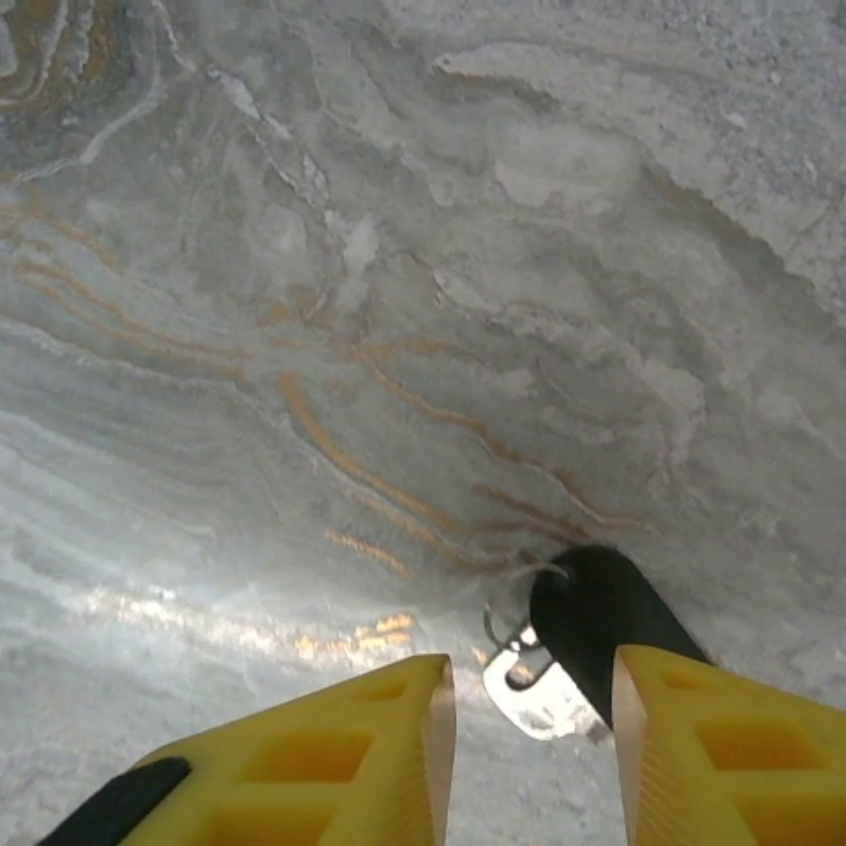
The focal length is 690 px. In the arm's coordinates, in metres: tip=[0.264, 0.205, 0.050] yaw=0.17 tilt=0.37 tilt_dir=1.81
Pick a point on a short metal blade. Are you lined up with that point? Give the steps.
Short metal blade: at (593, 608)
Where the gripper would land: (538, 602)
Offset right in the picture: about 0.009 m
Offset up in the picture: about -0.001 m
Picture right, in the arm's axes = (cos(yaw), sin(yaw)) = (cos(0.17), sin(0.17)) = (0.986, 0.169)
Picture up, in the arm's axes = (-sin(yaw), cos(yaw)) = (-0.169, 0.986)
Move = offset right * picture right + offset up * picture up = 0.009 * (0.986, 0.169) + (-0.001) * (-0.169, 0.986) = (0.009, 0.001) m
Goal = tip + move = (0.264, 0.205) + (0.009, 0.001) = (0.273, 0.206) m
Length of the move = sqrt(0.009^2 + 0.001^2) = 0.009 m
Lined up (within 0.02 m)? 0.009 < 0.02, so yes
